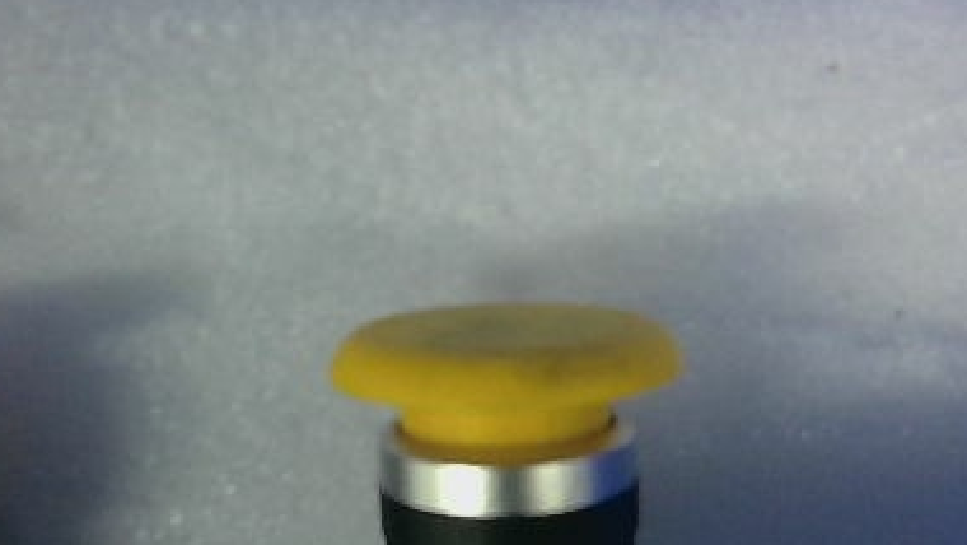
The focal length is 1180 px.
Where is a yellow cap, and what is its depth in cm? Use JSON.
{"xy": [492, 383], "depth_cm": 12.7}
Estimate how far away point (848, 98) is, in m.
0.159
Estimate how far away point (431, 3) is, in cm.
15.5
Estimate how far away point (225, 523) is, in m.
0.167
